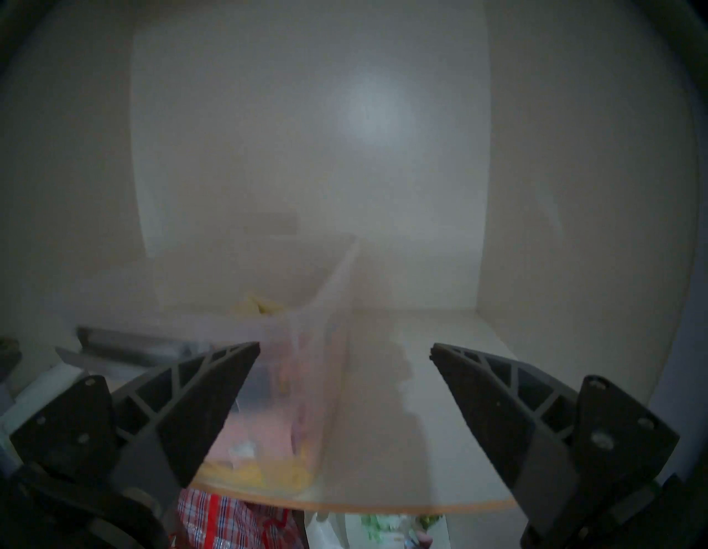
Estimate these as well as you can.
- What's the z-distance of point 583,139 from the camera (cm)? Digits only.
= 31.8
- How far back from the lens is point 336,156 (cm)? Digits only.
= 60.2
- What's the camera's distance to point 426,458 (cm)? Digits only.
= 29.8
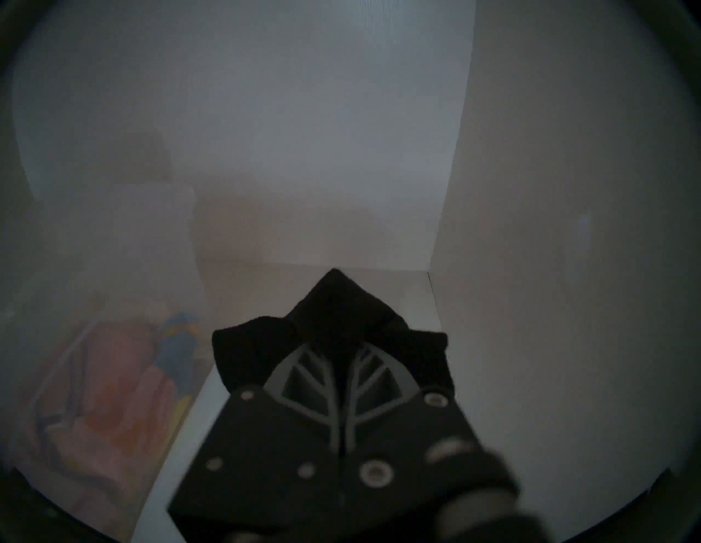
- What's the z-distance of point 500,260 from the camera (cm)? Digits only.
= 25.8
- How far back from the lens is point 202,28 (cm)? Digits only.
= 29.9
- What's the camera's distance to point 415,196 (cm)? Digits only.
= 43.3
